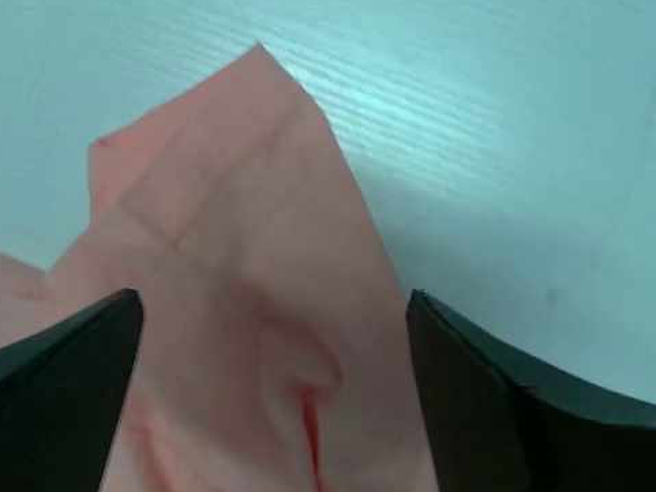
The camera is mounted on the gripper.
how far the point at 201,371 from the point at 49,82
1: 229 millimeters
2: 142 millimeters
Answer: 2
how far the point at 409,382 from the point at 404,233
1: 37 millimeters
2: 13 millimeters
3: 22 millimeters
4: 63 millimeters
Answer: 4
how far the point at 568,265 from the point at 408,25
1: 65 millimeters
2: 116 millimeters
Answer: 2
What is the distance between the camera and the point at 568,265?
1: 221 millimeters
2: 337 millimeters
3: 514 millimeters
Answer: 1
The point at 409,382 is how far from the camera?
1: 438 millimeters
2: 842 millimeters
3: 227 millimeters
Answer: 3
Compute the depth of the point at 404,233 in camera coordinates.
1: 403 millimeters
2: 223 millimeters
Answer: 2
